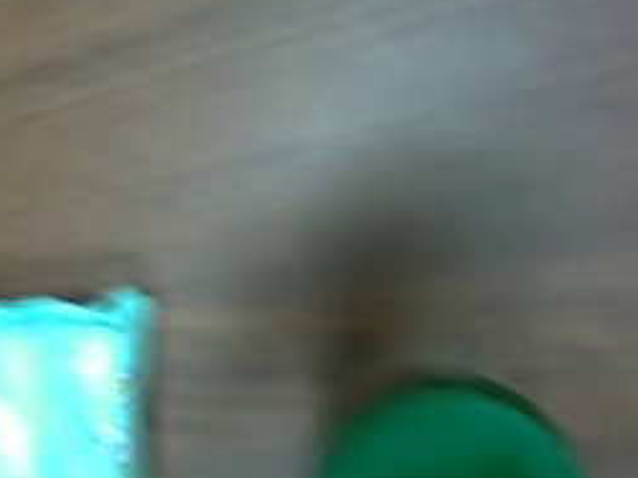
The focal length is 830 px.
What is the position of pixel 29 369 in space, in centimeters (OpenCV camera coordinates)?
(-9.6, 4.4, 26.0)

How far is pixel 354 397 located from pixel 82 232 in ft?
0.36

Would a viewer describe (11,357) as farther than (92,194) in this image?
No

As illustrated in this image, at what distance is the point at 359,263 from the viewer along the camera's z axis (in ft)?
0.92

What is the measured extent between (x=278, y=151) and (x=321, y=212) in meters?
0.03

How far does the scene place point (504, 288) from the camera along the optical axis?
27.8 centimetres

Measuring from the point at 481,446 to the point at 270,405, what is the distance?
106 mm

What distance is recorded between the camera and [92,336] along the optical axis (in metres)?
0.26

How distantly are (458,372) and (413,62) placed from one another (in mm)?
101

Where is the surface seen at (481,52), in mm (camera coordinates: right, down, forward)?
(49, -58, 275)

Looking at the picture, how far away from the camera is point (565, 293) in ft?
0.91

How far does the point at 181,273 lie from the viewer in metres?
0.28

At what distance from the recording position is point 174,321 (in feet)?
0.93

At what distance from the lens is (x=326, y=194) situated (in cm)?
27.9

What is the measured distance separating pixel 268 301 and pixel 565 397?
0.10 m

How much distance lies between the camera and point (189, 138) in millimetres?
280

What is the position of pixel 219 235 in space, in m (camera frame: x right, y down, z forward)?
(-0.034, -0.001, 0.281)

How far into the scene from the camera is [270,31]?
277 millimetres

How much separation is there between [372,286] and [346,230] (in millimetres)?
20
